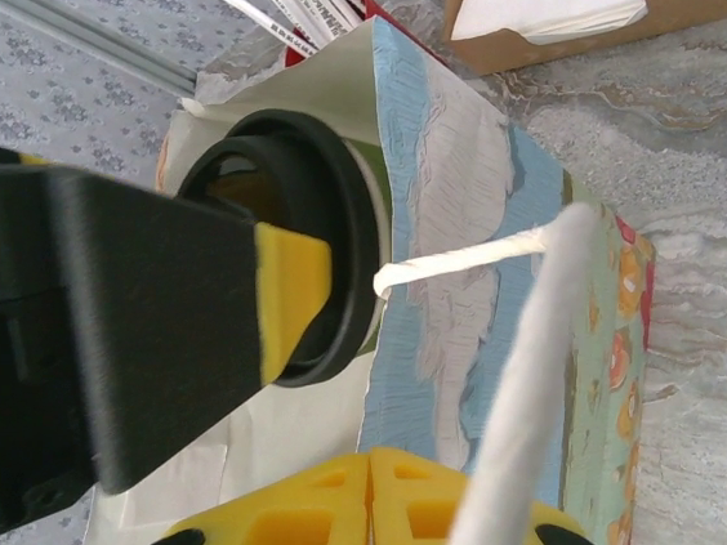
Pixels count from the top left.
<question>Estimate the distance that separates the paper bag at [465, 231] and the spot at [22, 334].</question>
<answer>I get 0.106m.</answer>
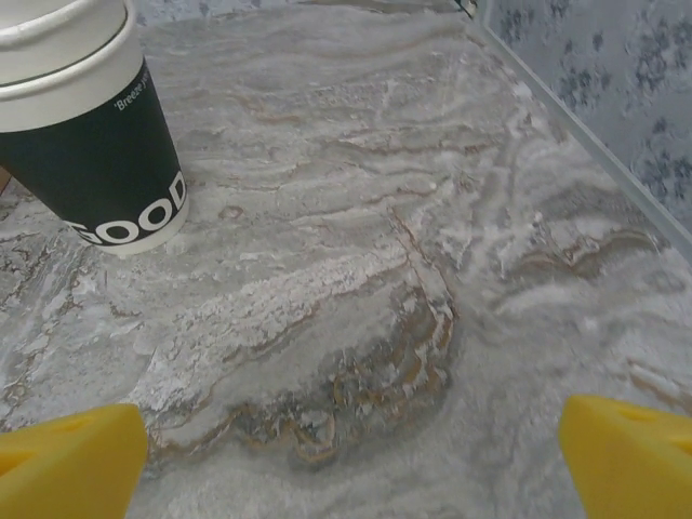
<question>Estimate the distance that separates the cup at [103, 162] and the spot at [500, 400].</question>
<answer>I get 0.202m.</answer>
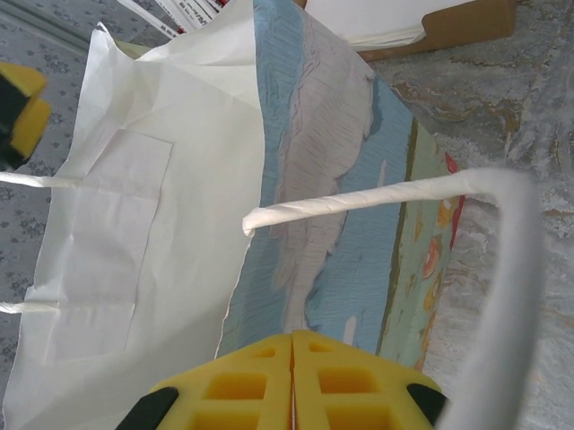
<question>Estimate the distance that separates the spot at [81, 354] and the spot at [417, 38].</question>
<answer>I get 0.350m.</answer>
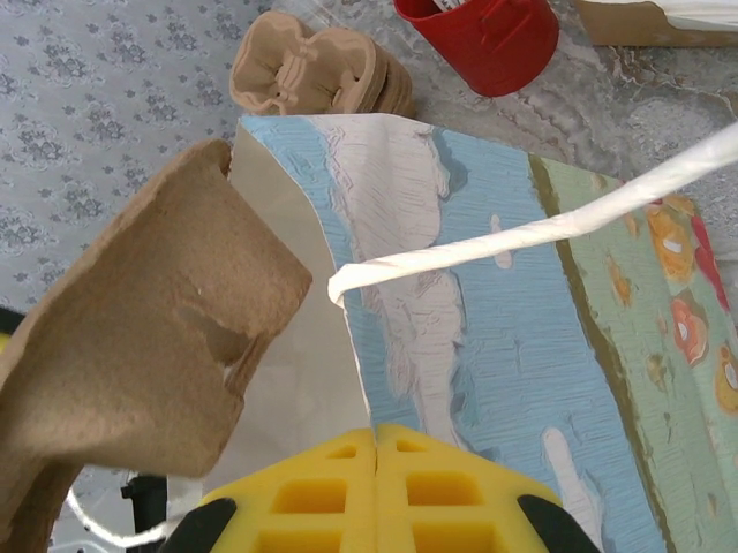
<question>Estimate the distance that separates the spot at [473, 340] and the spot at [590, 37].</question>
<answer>I get 0.340m.</answer>
